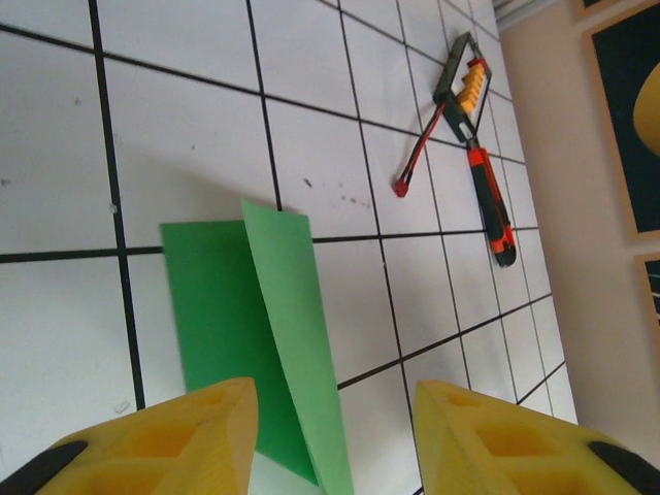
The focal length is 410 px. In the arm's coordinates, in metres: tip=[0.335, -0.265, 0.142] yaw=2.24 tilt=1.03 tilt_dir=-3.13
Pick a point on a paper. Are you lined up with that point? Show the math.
Paper: at (227, 320)
Spot straight below the gripper: (123, 382)
Gap right in the image ≈ 0.050 m
Gap up in the image ≈ 0.032 m
Image right, in the arm's axes = (cos(yaw), sin(yaw)) = (cos(2.24), sin(2.24)) = (-0.620, 0.784)
Image up, in the arm's axes = (-sin(yaw), cos(yaw)) = (-0.784, -0.620)
Move = gap right × image right + gap up × image up = 0.050 × (-0.620, 0.784) + 0.032 × (-0.784, -0.620) = (-0.056, 0.019) m
New position = tip + move = (0.335, -0.265) + (-0.056, 0.019) = (0.279, -0.246) m
Distance to move = √((-0.056)² + 0.019²) = 0.059 m
Lined up (within 0.02 m)? 0.059 ≥ 0.02, so no
